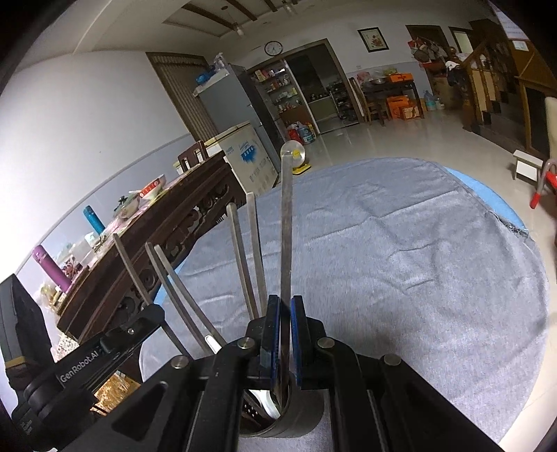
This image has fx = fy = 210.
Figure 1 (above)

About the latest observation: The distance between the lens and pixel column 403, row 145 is 6.9 feet.
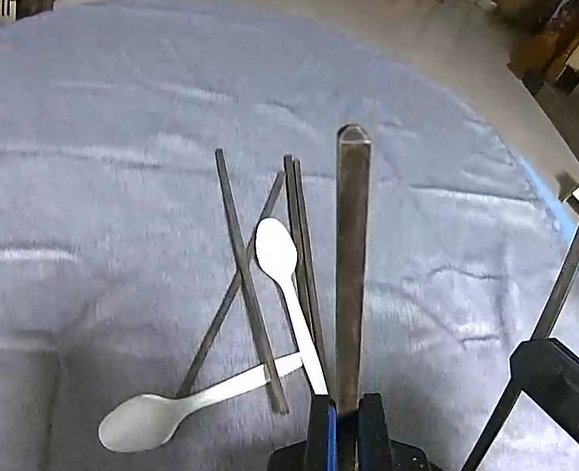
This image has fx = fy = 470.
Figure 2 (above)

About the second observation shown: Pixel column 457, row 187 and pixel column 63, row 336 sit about 1.4 feet from each other.
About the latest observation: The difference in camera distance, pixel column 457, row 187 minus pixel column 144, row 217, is 0.5 feet.
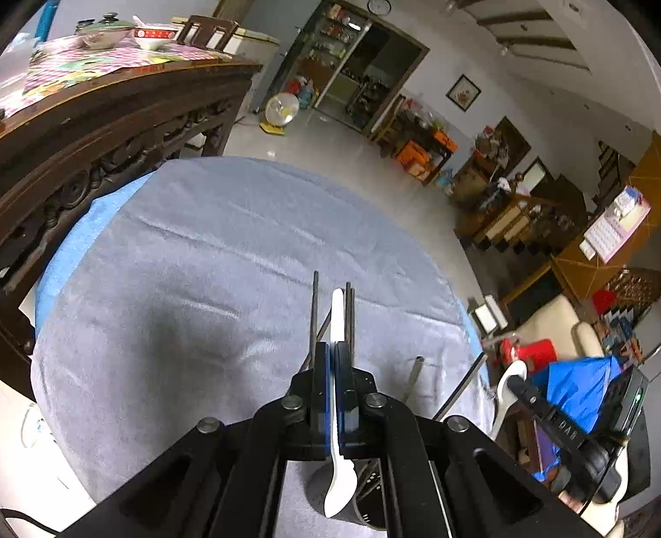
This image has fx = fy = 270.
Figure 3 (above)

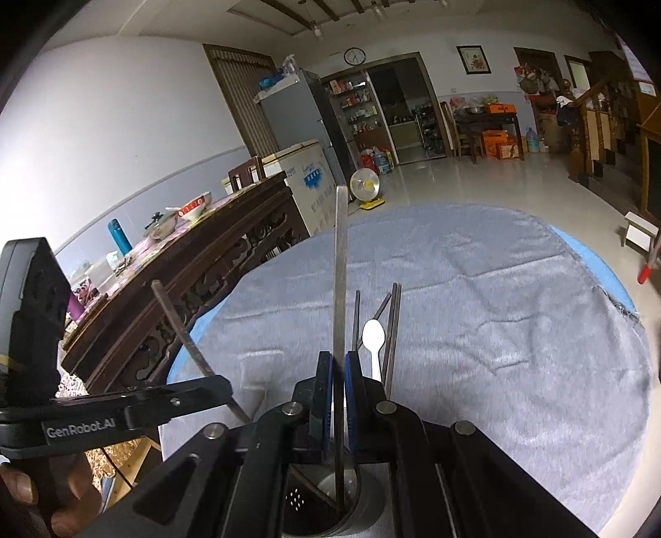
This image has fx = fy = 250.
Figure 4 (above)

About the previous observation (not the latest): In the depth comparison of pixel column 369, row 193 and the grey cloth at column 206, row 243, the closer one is the grey cloth at column 206, row 243.
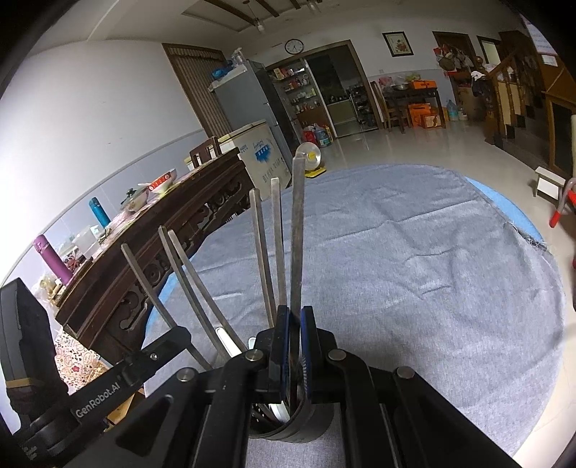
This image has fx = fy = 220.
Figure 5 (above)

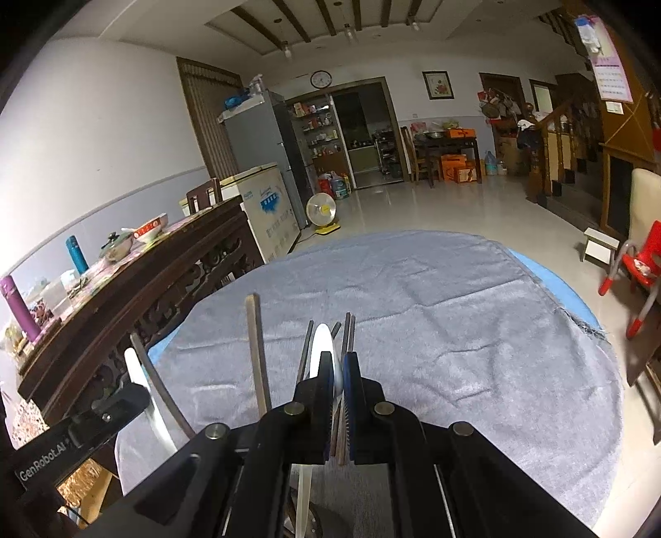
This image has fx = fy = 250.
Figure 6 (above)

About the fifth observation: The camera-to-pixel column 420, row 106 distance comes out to 9.1 feet.
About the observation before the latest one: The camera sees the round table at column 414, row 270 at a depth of 1.0 feet.
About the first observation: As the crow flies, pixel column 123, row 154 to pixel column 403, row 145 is 9.8 feet.
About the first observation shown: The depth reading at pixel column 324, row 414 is 0.6 feet.
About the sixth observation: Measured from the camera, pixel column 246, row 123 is 7.7 feet away.
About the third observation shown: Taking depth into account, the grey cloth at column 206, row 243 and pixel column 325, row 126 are 12.1 feet apart.
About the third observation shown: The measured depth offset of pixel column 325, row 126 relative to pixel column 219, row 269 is 10.1 feet.
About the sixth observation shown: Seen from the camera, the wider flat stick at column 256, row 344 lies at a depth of 0.4 feet.
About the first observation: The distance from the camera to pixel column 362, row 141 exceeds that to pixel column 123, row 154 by 4.6 feet.
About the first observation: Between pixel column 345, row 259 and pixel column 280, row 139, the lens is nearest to pixel column 345, row 259.
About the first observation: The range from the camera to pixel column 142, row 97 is 5.0 feet.
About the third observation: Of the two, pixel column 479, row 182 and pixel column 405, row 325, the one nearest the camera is pixel column 405, row 325.
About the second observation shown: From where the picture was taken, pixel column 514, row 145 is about 6.8 feet away.
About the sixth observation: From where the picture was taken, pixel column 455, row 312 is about 1.2 feet away.
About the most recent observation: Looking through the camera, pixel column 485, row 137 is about 11.1 feet away.
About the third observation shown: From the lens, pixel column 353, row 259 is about 1.8 feet away.
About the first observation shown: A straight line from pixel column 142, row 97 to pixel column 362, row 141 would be 9.7 feet long.
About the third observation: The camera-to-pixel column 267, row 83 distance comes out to 7.2 feet.
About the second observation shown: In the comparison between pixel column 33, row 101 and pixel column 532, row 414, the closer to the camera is pixel column 532, row 414.
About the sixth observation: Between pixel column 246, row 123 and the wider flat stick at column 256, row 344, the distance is 10.2 feet.
